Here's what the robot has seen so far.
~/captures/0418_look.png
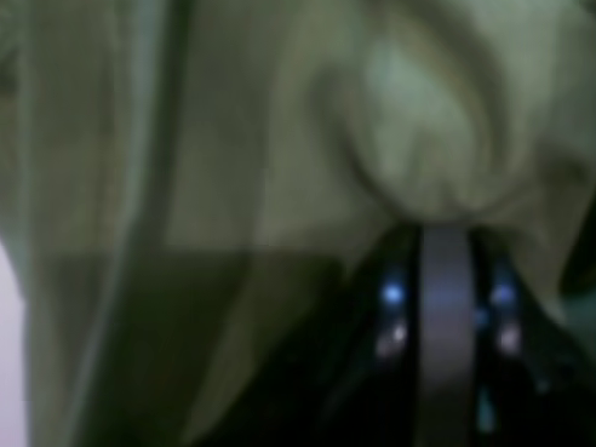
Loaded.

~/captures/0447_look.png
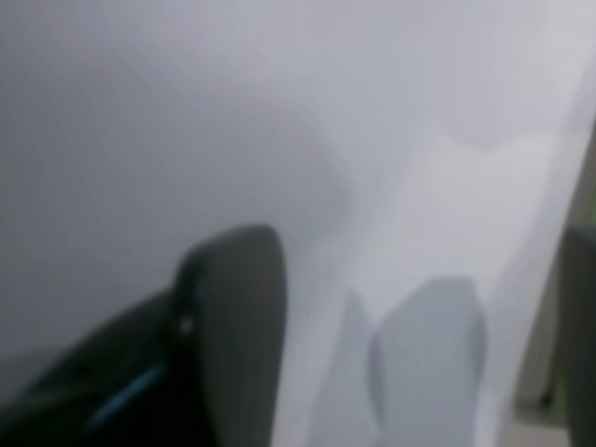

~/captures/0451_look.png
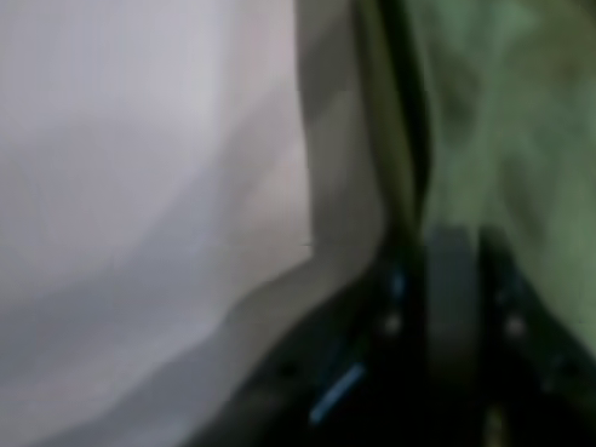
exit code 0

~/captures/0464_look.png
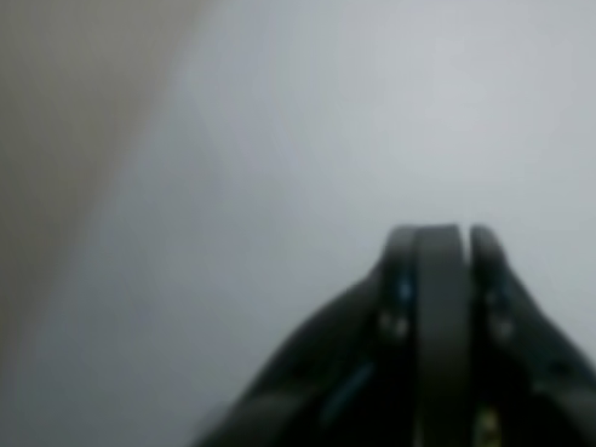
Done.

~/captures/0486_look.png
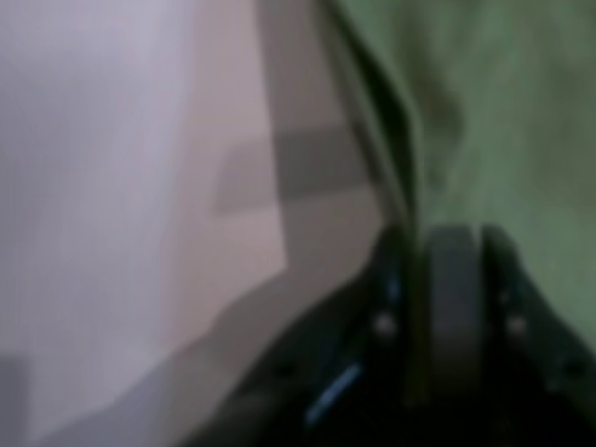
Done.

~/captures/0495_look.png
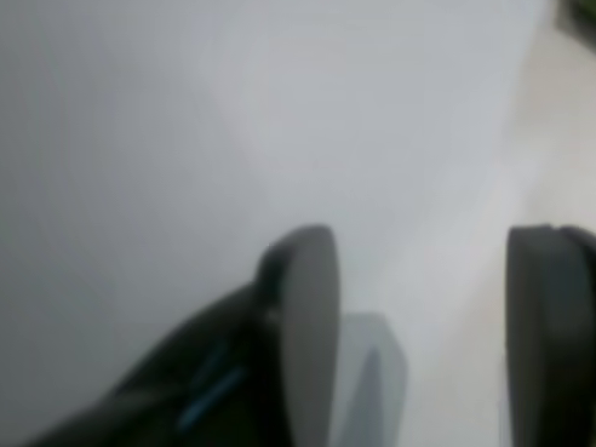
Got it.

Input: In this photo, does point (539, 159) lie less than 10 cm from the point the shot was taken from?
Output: No
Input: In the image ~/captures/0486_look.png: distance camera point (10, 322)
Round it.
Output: ~13 cm
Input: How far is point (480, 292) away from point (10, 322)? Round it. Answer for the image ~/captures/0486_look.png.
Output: ~8 cm
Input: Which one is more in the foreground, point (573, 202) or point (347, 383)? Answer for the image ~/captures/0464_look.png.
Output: Point (347, 383)
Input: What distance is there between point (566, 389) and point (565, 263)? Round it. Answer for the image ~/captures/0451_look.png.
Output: ~5 cm
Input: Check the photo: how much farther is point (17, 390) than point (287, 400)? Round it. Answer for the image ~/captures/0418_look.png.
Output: ~4 cm
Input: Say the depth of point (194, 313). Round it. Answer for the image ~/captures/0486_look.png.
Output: ~13 cm
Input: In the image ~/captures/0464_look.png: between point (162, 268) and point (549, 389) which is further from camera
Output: Point (162, 268)
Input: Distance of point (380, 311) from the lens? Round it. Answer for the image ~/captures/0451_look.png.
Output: ~9 cm
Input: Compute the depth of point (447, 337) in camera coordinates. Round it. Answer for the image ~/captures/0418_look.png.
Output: ~9 cm
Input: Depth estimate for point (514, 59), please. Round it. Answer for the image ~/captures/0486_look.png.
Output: ~13 cm
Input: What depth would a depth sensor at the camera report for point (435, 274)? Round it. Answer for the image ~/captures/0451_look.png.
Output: ~10 cm
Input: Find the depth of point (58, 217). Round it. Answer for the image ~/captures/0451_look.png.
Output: ~10 cm
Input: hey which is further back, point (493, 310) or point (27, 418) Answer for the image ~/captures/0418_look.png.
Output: Point (27, 418)
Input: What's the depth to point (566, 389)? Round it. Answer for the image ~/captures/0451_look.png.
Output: ~7 cm
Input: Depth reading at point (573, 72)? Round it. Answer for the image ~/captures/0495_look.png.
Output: ~17 cm
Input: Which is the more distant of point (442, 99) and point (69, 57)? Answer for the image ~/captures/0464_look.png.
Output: Point (69, 57)
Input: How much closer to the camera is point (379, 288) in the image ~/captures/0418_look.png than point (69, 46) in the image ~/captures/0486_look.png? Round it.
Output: 3 cm
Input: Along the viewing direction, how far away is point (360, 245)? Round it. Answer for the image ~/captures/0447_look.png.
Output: ~16 cm
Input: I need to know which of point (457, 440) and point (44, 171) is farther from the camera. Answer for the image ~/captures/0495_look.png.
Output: Point (44, 171)
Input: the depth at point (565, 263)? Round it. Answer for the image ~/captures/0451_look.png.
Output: ~12 cm
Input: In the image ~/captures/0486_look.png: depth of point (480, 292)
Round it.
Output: ~10 cm
